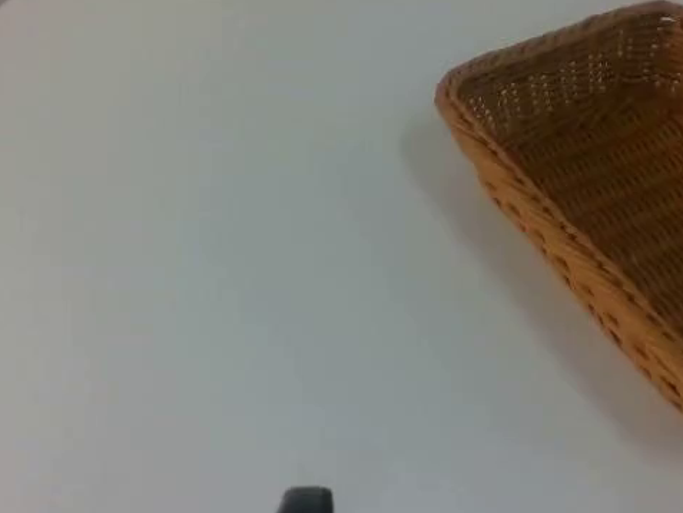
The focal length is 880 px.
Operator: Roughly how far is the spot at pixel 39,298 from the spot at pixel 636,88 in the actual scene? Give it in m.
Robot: 0.412
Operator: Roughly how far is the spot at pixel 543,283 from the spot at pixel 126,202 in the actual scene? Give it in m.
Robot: 0.272
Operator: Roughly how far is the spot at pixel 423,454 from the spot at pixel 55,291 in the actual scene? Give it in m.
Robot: 0.244
